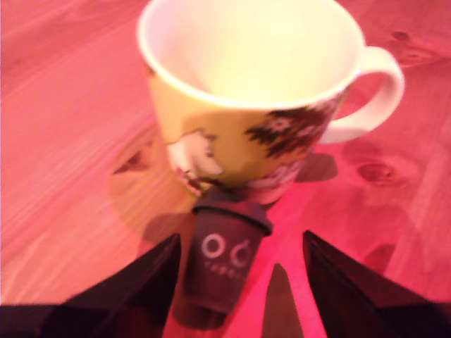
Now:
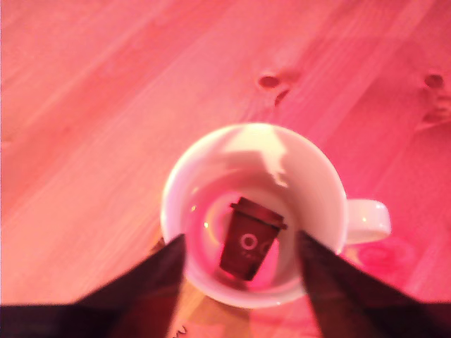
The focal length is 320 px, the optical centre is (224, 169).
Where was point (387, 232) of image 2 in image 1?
[400, 85]
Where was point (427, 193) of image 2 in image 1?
[416, 118]
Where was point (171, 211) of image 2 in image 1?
[151, 41]
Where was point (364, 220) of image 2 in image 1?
[376, 64]
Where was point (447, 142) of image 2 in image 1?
[425, 79]
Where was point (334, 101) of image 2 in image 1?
hidden
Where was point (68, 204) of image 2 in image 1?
[11, 127]
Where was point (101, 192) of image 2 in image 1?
[55, 116]
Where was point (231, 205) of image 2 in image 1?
moved
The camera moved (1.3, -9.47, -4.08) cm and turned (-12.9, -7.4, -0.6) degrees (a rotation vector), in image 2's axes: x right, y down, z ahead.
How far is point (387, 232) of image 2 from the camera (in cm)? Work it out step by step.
Same point in image 1: (400, 85)
Lens distortion: small
Without the rotation = (400, 85) rotated by (12.9, 7.4, 0.6) degrees = (481, -8)
Shift in y = -8 - 232 = -240 px
Pixels from centre = -8 - 169 = -177 px
Depth = (focal length * move down - pixels from centre * move ahead) / shift = (320 * (-9.47) - (-177) * (-4.08)) / (-240) = (-3030.4 - 722.16) / (-240) = -3752.56 / (-240) = 15.6 cm
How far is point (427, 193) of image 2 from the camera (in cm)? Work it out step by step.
Same point in image 1: (416, 118)
Lens distortion: small
Without the rotation = (416, 118) rotated by (12.9, 7.4, 0.6) degrees = (495, 33)
Shift in y = 33 - 193 = -160 px
Pixels from centre = 33 - 169 = -136 px
Depth = (focal length * move down - pixels from centre * move ahead) / shift = (320 * (-9.47) - (-136) * (-4.08)) / (-160) = (-3030.4 - 554.88) / (-160) = -3585.28 / (-160) = 22.4 cm
